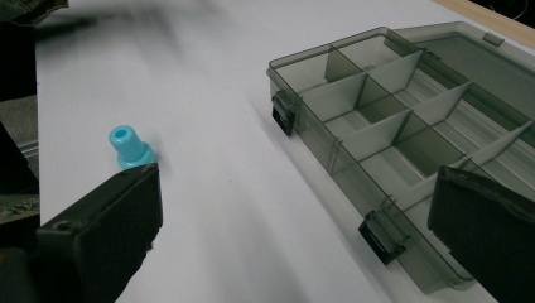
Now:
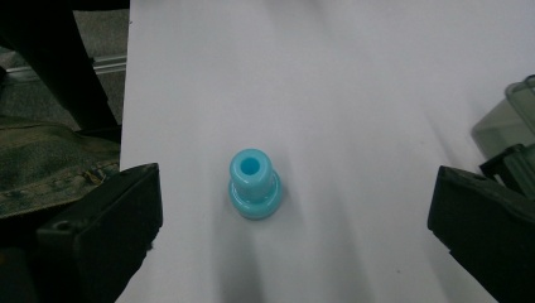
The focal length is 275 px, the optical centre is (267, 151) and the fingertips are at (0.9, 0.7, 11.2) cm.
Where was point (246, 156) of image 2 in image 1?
[118, 130]
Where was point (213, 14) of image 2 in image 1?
[103, 65]
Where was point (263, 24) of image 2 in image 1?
[139, 64]
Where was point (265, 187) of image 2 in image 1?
[135, 145]
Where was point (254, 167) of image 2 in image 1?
[123, 133]
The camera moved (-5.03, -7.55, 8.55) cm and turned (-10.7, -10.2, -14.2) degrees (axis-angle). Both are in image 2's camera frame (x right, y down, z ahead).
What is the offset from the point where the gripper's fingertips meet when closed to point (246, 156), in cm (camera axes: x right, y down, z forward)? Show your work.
Match in image 1: (118, 130)
Lens distortion: small
Without the rotation = (118, 130) rotated by (10.7, 10.2, 14.2) degrees = (187, 51)
Parallax in y = 51 − 156 = -105 px
Pixels from centre = 51 − 151 = -100 px
Depth = (focal length × move down − pixels from centre × move ahead) ÷ parallax = (275 × (-7.55) − (-100) × 8.55) ÷ (-105) = (-2076.25 − (-855)) ÷ (-105) = -1221.25 ÷ (-105) = 11.6 cm
Right of the camera = (x − centre x) × depth ÷ focal length = (246 − 267) × 11.6 ÷ 275 = -0.9 cm
Down from the camera = (y − centre y) × depth ÷ focal length = (156 − 151) × 11.6 ÷ 275 = 0.2 cm
Offset = (right, down, depth) − fingertips = (-0.9, 0.2, 11.6) − (0.9, 0.7, 11.2) = (-1.8, -0.5, 0.4) cm
Between the fingers? yes
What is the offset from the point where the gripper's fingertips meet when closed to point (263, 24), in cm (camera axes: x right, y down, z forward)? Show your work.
Match in image 1: (139, 64)
Lens distortion: small
Without the rotation = (139, 64) rotated by (10.7, 10.2, 14.2) degrees = (217, -14)
Parallax in x = 217 − 263 = -46 px
Pixels from centre = 217 − 267 = -50 px
Depth = (focal length × move right − pixels from centre × move ahead) ÷ parallax = (275 × (-5.03) − (-50) × 8.55) ÷ (-46) = (-1383.25 − (-427.5)) ÷ (-46) = -955.75 ÷ (-46) = 20.8 cm
Right of the camera = (x − centre x) × depth ÷ focal length = (263 − 267) × 20.8 ÷ 275 = -0.3 cm
Down from the camera = (y − centre y) × depth ÷ focal length = (24 − 151) × 20.8 ÷ 275 = -9.6 cm
Offset = (right, down, depth) − fingertips = (-0.3, -9.6, 20.8) − (0.9, 0.7, 11.2) = (-1.2, -10.3, 9.6) cm
Between the fingers? no
